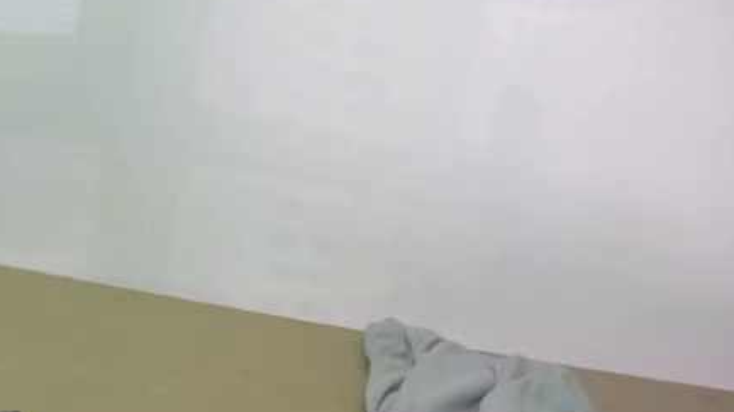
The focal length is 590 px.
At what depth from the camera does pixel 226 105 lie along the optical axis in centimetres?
53.7

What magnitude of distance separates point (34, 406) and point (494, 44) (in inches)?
20.96

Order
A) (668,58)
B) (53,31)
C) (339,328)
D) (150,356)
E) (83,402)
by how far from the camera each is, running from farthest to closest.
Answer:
(668,58) → (339,328) → (53,31) → (150,356) → (83,402)

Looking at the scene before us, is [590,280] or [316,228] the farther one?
[590,280]

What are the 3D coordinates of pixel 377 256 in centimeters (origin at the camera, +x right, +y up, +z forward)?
(1.1, -5.1, 59.4)

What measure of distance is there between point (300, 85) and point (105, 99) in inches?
7.29

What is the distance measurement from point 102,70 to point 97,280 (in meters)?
0.209

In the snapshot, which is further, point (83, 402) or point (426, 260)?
point (426, 260)

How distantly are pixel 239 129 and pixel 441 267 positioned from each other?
0.248 meters

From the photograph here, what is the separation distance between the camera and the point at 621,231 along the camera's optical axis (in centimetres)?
66.2

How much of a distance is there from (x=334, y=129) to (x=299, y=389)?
25.2 centimetres

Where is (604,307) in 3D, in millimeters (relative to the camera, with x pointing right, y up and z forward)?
(297, -112, 671)

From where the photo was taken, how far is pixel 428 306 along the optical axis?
614 millimetres

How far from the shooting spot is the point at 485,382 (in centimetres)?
43.5

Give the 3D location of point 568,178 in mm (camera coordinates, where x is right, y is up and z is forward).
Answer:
(230, 35, 634)

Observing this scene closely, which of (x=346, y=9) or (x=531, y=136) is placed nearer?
(x=346, y=9)

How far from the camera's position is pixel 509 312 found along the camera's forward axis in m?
0.639

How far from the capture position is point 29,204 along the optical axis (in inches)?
19.78

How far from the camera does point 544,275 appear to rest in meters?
0.644

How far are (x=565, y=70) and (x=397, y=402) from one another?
0.412 metres

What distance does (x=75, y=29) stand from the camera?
490mm

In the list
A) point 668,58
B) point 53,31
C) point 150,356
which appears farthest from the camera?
point 668,58

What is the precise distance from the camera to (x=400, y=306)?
1.992 ft
